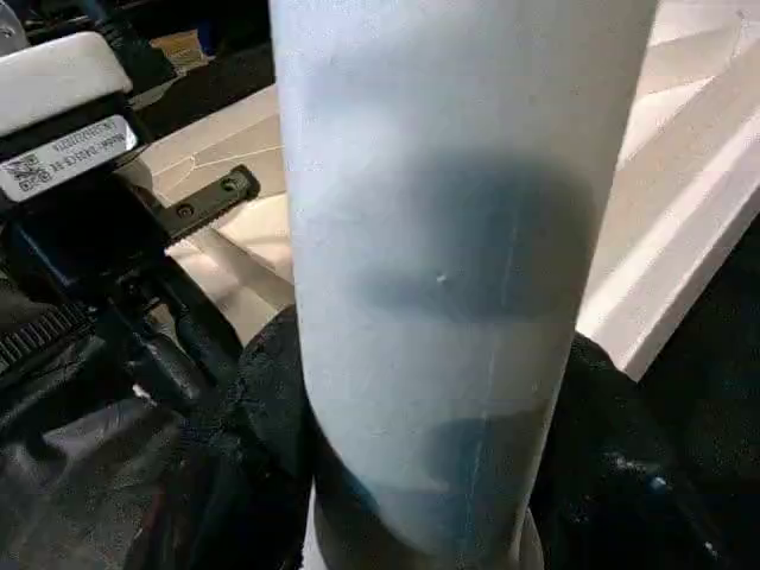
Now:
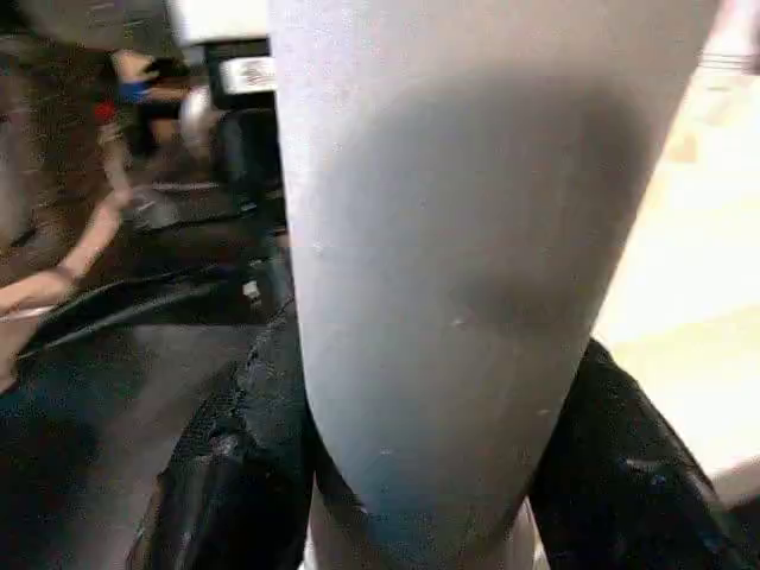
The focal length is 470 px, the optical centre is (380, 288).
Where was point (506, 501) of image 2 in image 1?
on the gripper
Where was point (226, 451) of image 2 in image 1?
on the gripper
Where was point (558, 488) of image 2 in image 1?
on the gripper
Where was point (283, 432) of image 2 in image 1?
on the gripper
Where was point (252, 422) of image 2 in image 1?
on the gripper
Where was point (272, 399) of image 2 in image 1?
on the gripper
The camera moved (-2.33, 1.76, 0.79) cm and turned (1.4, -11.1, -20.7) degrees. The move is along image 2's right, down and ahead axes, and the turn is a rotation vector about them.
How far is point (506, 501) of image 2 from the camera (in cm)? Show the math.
Match in image 1: it moves with the camera, so can't triangulate
Estimated depth ~ 7.1 cm
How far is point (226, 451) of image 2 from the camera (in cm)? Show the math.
Match in image 1: it moves with the camera, so can't triangulate
Estimated depth ~ 5.8 cm
